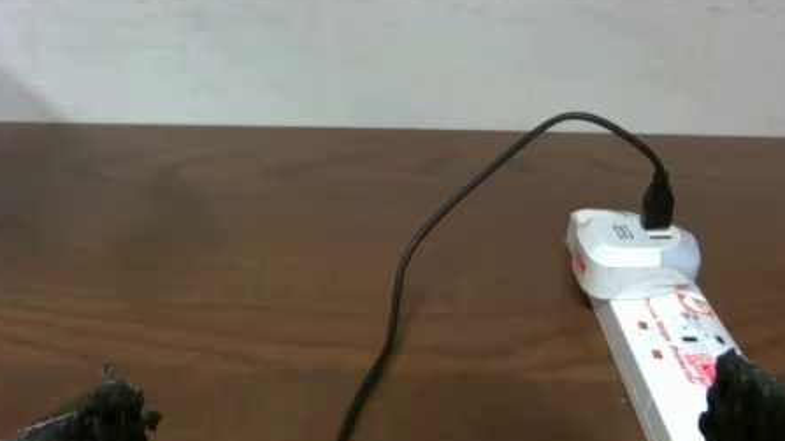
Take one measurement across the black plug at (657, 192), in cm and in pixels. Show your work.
True size: about 3.4 cm
Endpoints: (657, 173), (657, 229)
Apparent size = 229 - 173 = 56 px
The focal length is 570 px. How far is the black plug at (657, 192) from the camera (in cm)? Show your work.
Distance from the camera = focal length * true size / apparent size = 570 * 3.4 / 56 = 34.6 cm
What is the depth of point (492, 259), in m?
0.42
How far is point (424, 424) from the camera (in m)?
0.29
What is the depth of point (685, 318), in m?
0.32
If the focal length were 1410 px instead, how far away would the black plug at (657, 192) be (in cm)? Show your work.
Distance from the camera = focal length * true size / apparent size = 1410 * 3.4 / 56 = 85.6 cm
